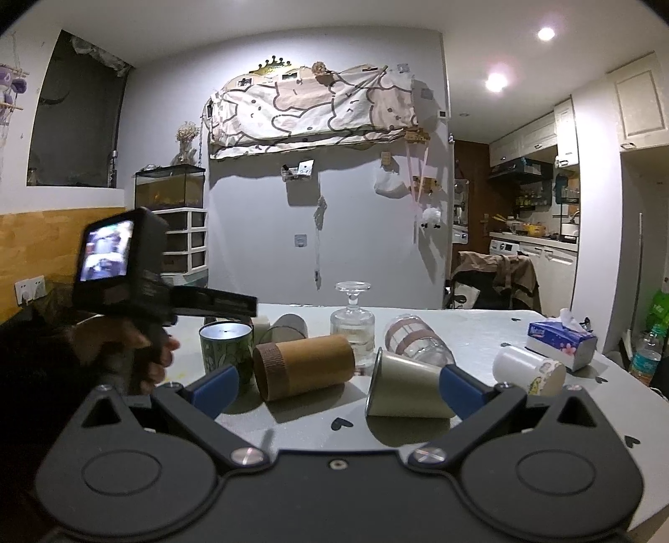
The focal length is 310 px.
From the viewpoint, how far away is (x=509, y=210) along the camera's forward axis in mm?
3168

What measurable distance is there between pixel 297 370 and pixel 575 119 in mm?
2293

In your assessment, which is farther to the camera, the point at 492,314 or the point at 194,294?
the point at 492,314

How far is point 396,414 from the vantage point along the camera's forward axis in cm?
31.6

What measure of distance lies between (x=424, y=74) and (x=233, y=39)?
995 mm

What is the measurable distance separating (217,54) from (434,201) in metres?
1.34

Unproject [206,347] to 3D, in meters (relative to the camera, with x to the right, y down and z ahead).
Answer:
(-0.170, 0.073, 0.361)

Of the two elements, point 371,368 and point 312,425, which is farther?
point 371,368

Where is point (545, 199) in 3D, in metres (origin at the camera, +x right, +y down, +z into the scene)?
(2.080, -0.927, 2.571)

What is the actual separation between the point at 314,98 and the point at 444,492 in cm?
145.6

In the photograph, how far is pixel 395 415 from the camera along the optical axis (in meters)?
0.32

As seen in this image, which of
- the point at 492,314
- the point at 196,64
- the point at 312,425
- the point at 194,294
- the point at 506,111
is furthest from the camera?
the point at 506,111

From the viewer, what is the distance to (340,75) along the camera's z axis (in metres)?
1.17

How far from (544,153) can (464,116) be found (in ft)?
2.55

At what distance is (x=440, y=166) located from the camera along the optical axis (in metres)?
1.24

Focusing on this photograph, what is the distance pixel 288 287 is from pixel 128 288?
1.26m

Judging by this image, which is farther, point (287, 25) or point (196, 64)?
point (196, 64)

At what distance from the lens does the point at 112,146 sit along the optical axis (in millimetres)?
1252

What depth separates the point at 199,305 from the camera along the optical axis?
207 millimetres

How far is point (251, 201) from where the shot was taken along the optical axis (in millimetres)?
1335

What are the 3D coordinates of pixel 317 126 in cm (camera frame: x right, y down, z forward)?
(-10.3, -70.5, 120.7)

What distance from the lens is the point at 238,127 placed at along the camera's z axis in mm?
1222

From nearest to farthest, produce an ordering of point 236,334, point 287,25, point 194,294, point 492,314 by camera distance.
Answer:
1. point 194,294
2. point 236,334
3. point 492,314
4. point 287,25
